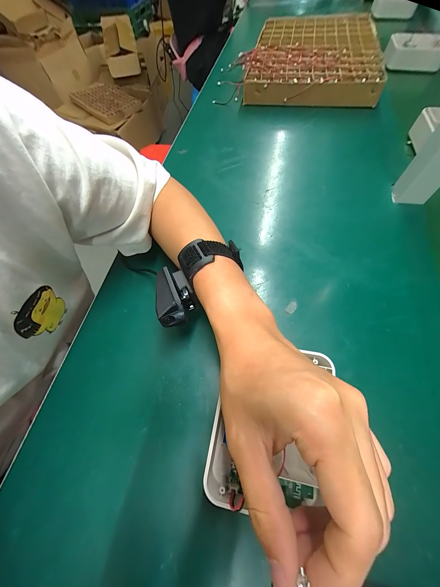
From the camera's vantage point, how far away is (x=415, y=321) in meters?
0.258

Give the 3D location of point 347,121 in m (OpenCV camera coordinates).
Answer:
(0.269, -0.364, 0.468)

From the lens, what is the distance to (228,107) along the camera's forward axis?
0.534 meters

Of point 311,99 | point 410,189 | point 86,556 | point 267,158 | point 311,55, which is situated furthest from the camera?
point 311,55

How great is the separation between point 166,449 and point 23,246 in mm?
230

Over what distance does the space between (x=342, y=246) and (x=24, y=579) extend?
1.543ft

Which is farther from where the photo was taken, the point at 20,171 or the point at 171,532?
the point at 171,532

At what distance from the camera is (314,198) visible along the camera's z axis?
0.361 meters

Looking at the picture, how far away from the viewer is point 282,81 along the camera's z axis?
464mm

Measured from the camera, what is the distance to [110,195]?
21.3 cm

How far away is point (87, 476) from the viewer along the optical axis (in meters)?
0.212

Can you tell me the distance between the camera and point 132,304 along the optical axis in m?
0.294

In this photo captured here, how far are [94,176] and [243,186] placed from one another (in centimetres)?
25.7

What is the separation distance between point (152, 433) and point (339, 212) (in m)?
0.384

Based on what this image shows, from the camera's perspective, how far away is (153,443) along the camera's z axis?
0.221m

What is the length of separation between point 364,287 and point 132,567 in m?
0.359

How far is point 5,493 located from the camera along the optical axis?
8.23 inches

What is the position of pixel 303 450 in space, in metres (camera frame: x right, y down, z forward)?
(0.036, 0.069, 0.097)

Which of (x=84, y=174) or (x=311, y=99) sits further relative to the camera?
(x=311, y=99)

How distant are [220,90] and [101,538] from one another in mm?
761

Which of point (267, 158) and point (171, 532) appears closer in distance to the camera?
point (171, 532)

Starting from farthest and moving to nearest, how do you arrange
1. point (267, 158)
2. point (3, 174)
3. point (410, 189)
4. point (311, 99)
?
1. point (311, 99)
2. point (267, 158)
3. point (410, 189)
4. point (3, 174)

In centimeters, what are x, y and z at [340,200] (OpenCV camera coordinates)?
(19.1, -14.8, 35.2)
